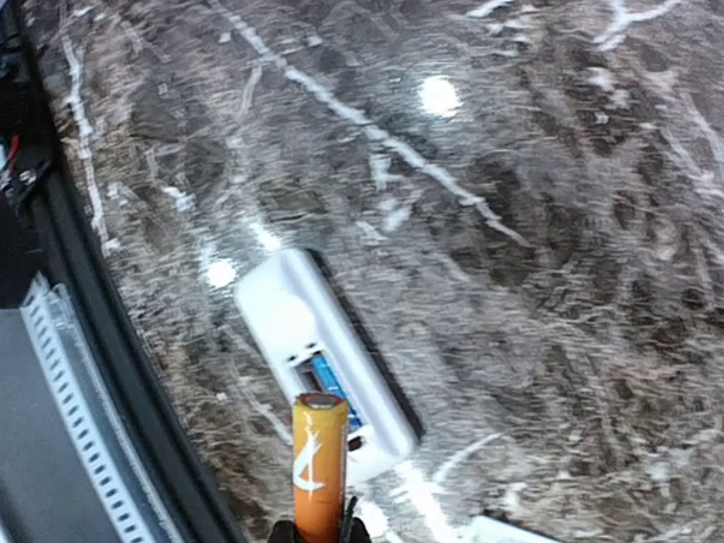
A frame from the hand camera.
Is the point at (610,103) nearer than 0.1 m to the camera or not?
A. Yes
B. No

B.

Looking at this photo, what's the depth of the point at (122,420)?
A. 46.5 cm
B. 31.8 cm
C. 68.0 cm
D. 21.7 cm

B.

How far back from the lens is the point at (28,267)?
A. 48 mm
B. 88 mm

B.

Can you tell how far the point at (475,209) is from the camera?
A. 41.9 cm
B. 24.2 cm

B.

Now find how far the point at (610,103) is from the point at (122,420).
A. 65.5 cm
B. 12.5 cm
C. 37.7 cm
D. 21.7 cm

C.

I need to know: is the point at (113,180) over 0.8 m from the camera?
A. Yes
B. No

B.

